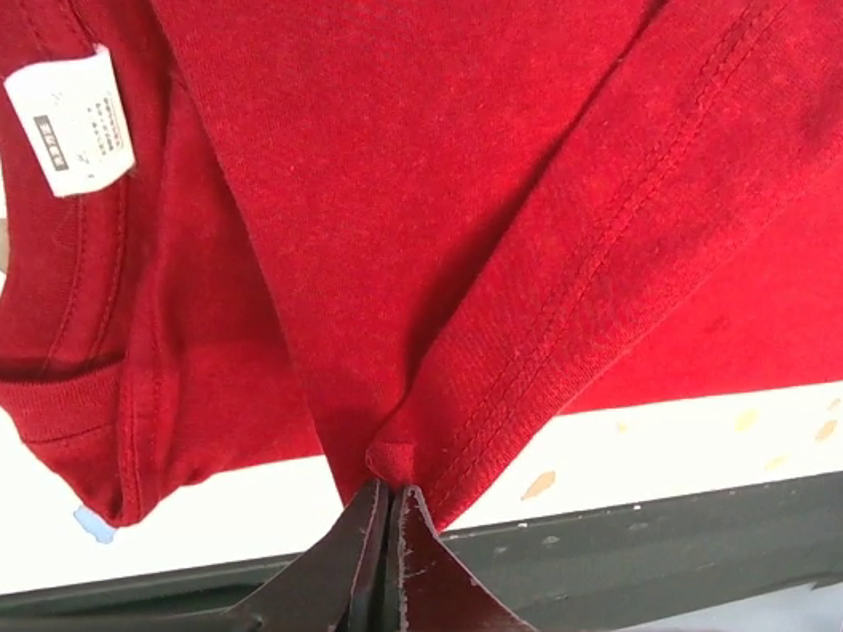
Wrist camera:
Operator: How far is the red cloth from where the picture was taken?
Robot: 16.8cm
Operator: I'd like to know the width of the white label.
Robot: 1.9cm
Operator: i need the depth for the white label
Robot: 12.6cm
